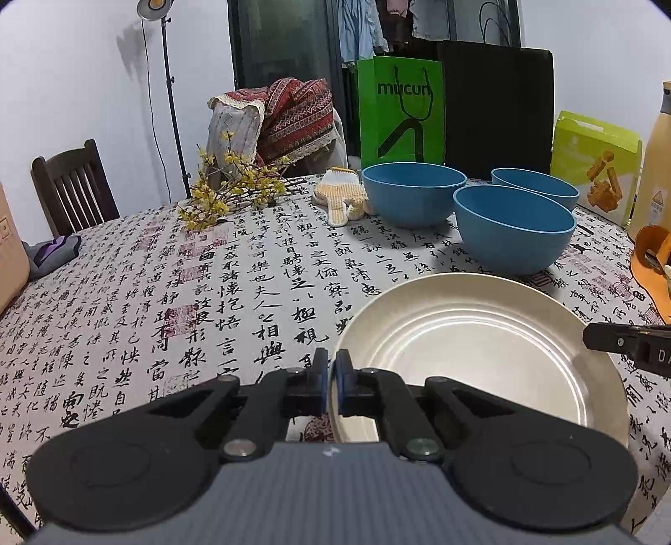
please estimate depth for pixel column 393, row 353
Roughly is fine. Pixel column 393, row 353 sits about 20 centimeters away.
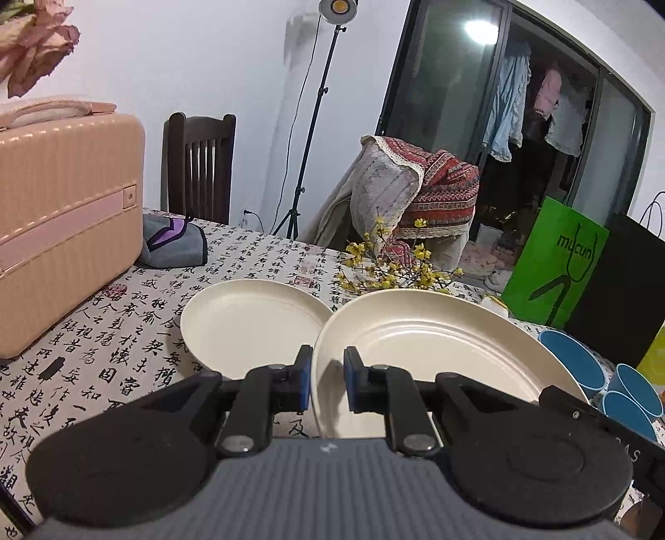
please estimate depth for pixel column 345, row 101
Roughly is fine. Pixel column 345, row 101 sits about 158 centimeters away.
